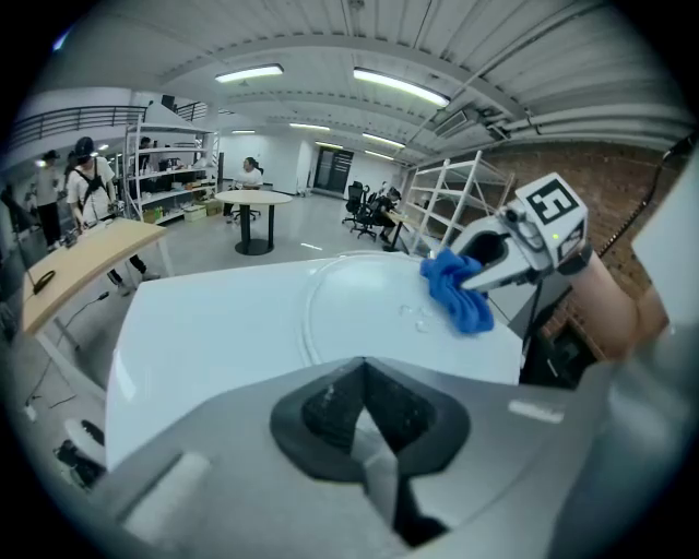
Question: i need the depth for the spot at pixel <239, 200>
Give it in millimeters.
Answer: Approximately 1444 millimeters

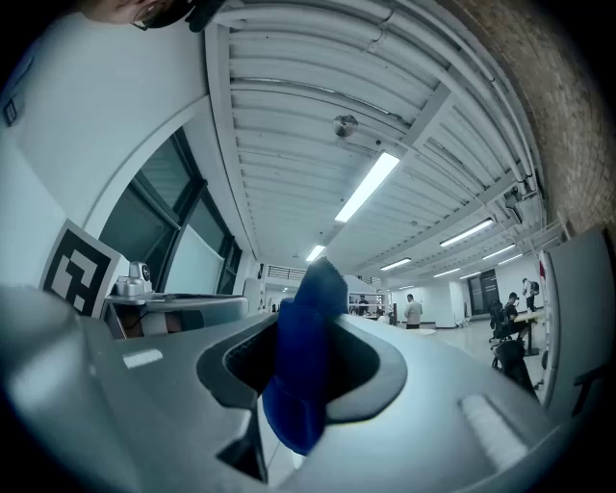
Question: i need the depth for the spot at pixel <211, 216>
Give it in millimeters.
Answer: Approximately 2152 millimeters

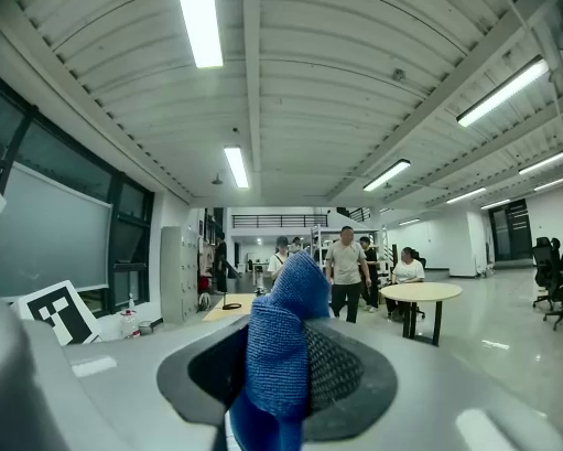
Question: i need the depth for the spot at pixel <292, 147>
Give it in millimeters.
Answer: Approximately 2365 millimeters

